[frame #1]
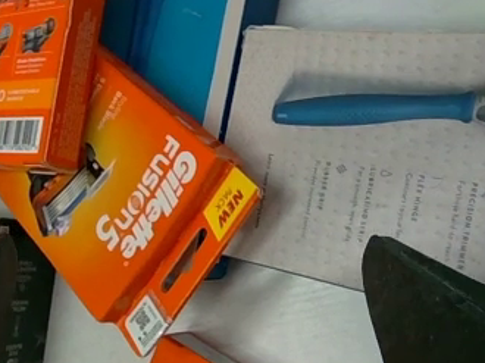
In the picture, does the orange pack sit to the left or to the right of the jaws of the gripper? Left.
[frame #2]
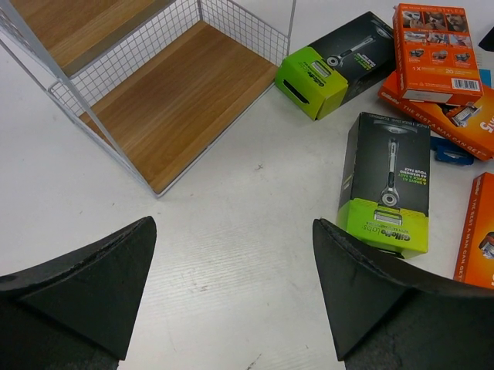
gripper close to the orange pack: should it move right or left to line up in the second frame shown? Right.
